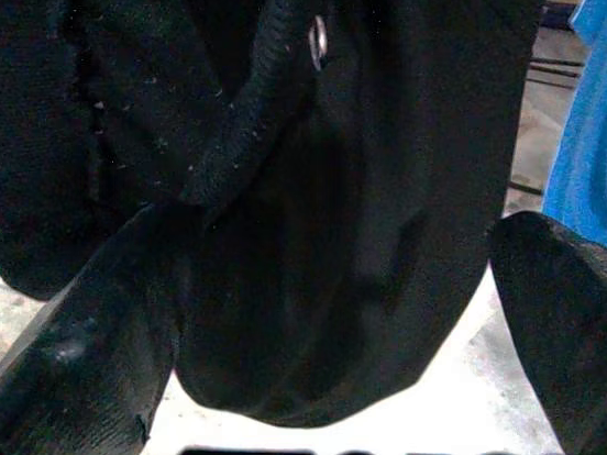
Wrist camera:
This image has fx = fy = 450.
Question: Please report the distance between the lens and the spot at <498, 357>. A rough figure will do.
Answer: About 85 cm.

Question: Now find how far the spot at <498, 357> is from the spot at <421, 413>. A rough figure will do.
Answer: roughly 19 cm

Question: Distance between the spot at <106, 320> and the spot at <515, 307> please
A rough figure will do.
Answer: ~8 cm

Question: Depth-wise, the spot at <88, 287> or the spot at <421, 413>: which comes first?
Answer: The nearer one is the spot at <88, 287>.

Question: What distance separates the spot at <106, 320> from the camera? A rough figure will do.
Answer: It's 6 cm away.

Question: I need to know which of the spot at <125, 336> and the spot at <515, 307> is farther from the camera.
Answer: The spot at <515, 307> is the farther one.

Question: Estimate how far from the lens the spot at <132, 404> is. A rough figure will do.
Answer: About 7 cm.

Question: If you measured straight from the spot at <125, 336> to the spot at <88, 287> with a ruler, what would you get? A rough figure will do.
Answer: Around 1 cm, point to point.

